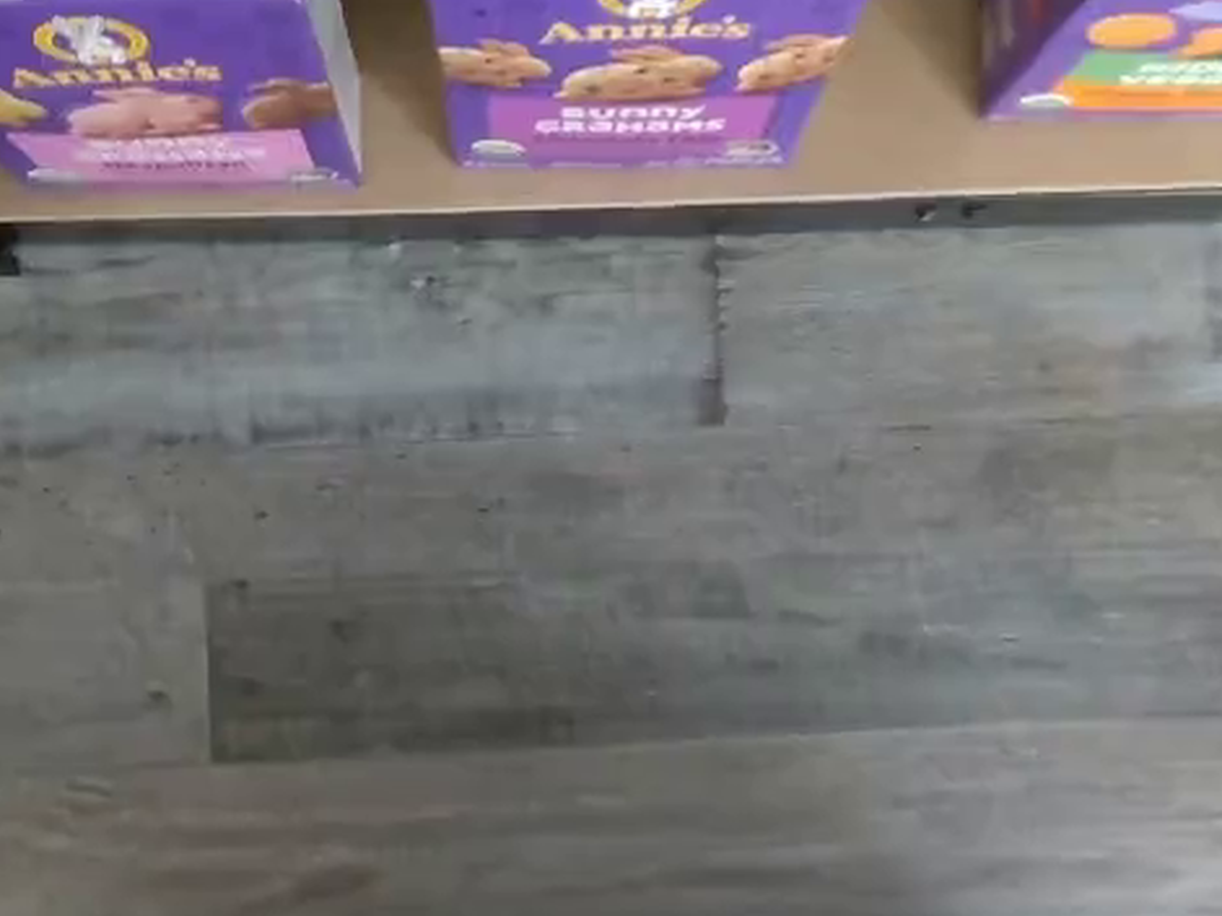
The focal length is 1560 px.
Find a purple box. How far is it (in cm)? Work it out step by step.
Location: (608, 55)
Endpoints: (442, 54), (839, 54)
Apparent span = 839 - 442 = 397 px
True span ≈ 13.5 cm
Distance = focal length · true span / apparent span = 1560 · 13.5 / 397 = 53.0 cm
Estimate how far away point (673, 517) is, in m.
0.711
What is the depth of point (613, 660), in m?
0.707
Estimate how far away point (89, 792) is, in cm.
70.6
